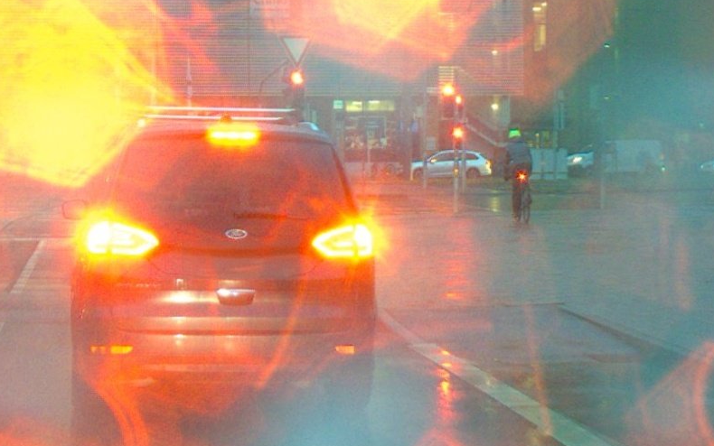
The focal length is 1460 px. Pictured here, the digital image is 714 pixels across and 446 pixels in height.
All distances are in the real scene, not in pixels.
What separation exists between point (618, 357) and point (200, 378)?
16.4 feet

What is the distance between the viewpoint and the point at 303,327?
26.7 feet

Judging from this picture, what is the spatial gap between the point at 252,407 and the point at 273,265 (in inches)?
29.5

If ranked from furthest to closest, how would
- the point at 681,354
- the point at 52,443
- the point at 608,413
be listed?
the point at 681,354 > the point at 608,413 > the point at 52,443

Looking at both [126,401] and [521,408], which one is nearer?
[126,401]

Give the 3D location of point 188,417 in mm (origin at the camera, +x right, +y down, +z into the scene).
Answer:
(-925, 1016, 8000)

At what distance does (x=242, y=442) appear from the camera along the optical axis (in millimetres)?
8006

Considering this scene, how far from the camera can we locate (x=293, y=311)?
8140 mm

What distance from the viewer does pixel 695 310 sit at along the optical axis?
1386cm

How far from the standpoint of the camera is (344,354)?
816cm

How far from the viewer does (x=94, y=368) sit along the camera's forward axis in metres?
7.98

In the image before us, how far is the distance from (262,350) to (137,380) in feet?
2.30

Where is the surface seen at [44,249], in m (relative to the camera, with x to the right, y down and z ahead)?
(-1.71, 0.14, 7.95)

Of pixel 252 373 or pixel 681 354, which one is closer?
pixel 252 373

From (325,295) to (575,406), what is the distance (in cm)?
202

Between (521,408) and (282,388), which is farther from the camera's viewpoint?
(521,408)

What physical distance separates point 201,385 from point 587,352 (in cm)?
487

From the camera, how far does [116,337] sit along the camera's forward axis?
797 centimetres

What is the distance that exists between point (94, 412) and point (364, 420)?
1.50 metres

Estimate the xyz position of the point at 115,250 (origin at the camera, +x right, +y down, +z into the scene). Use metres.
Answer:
(-1.35, 0.15, 8.08)

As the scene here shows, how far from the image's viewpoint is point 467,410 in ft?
27.0

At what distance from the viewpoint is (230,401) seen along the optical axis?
8030 mm

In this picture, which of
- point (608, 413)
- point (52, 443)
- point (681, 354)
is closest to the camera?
point (52, 443)
